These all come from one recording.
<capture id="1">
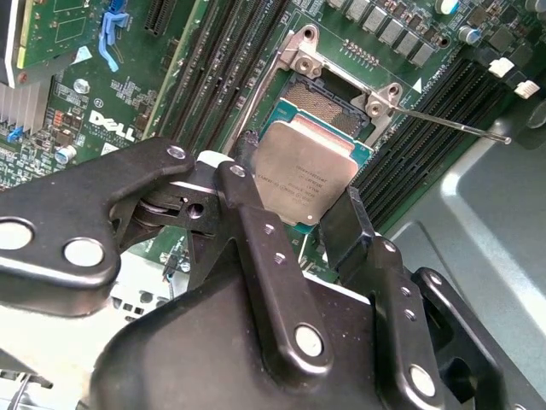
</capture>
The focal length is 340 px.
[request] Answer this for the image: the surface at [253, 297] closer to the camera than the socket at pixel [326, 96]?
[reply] Yes
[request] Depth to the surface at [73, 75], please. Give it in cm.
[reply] It's 17.9 cm away.
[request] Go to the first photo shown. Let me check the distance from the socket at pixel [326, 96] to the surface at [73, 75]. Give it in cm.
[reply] Estimated: 13.6 cm.
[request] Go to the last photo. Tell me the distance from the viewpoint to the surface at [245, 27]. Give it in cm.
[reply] I'd estimate 16.5 cm.
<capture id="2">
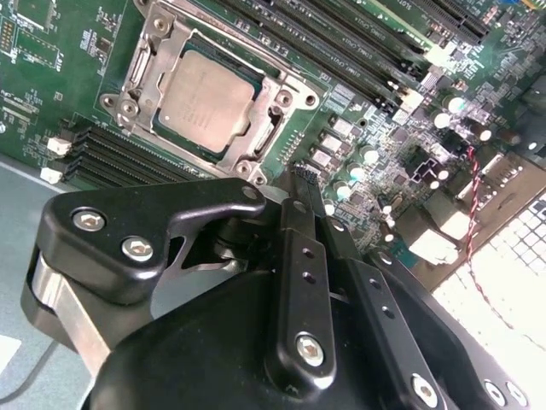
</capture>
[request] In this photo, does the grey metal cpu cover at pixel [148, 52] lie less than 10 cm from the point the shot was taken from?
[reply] No
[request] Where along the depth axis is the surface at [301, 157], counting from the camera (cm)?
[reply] It's 19.8 cm away.
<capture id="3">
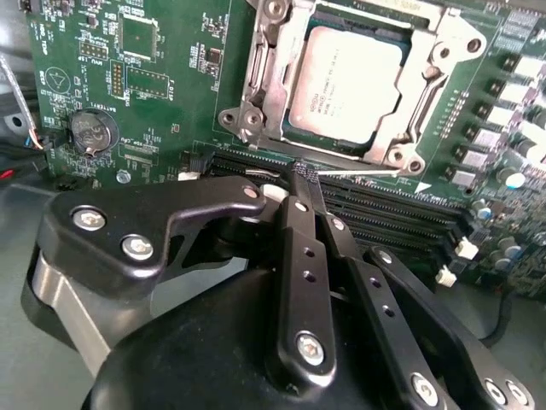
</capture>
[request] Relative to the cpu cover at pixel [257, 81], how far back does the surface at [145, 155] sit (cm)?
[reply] 3.1 cm, approximately.
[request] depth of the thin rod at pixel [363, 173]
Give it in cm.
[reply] Maybe 17.1 cm.
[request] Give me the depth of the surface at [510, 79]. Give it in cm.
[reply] Roughly 13.9 cm.
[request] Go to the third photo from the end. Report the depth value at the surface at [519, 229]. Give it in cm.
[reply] It's roughly 16.3 cm from the lens.
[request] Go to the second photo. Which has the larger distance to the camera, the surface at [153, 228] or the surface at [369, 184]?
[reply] The surface at [369, 184].
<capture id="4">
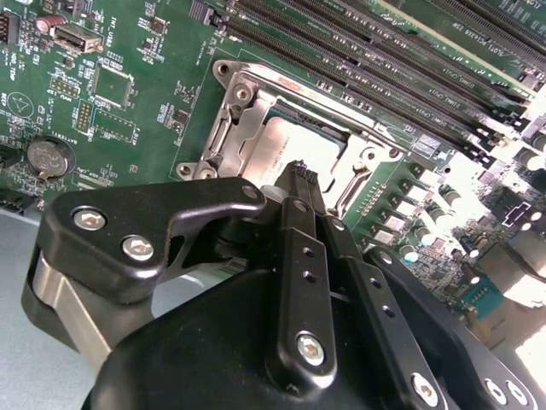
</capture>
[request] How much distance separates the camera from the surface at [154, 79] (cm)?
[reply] Maybe 15.8 cm.
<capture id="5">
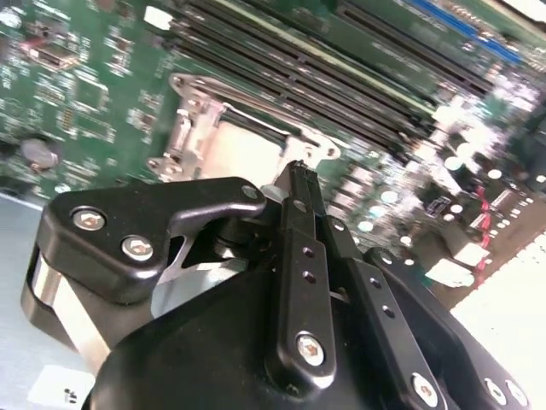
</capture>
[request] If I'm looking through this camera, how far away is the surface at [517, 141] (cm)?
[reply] Close to 19.3 cm.
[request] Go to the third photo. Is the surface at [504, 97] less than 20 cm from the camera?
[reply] Yes
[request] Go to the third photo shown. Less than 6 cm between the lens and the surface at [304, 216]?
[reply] No
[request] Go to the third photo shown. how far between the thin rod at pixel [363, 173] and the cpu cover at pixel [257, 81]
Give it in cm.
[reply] Close to 6.9 cm.
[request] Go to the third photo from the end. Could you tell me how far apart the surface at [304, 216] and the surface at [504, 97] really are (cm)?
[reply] I get 10.1 cm.
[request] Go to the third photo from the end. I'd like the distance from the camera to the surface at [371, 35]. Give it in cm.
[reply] 13.6 cm or so.
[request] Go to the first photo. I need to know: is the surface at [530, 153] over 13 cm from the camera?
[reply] Yes
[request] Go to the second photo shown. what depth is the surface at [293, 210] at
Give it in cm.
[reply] About 12.2 cm.
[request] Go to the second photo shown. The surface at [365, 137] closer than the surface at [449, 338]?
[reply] No
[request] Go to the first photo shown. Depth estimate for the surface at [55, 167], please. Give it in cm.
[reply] Roughly 21.0 cm from the viewpoint.
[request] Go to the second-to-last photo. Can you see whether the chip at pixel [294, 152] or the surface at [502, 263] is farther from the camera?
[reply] The farther one is the surface at [502, 263].
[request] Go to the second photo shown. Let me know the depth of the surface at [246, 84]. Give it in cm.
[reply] I'd estimate 16.9 cm.
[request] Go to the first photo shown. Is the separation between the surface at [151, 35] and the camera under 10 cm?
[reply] No
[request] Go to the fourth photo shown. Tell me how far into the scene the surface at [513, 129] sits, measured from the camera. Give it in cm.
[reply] Around 15.2 cm.
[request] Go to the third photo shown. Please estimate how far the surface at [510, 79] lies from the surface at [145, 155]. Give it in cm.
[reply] My estimate is 17.3 cm.
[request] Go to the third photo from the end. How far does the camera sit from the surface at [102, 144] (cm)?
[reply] Maybe 17.2 cm.
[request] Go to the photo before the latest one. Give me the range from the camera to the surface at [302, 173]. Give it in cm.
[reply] Approximately 16.1 cm.
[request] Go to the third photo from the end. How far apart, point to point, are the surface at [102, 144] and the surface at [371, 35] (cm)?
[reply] It's about 13.7 cm.
